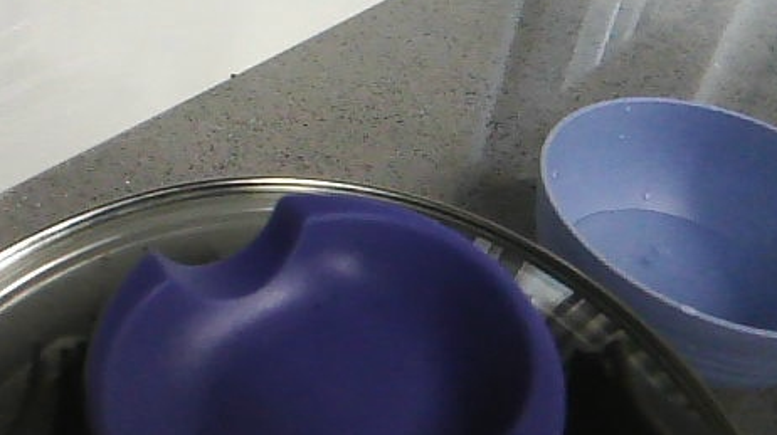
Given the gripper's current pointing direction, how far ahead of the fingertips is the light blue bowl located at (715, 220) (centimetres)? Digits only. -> 27.4
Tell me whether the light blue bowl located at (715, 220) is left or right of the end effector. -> right
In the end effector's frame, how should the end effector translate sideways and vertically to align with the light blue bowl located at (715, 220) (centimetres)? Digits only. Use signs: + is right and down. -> 19.0, 9.7
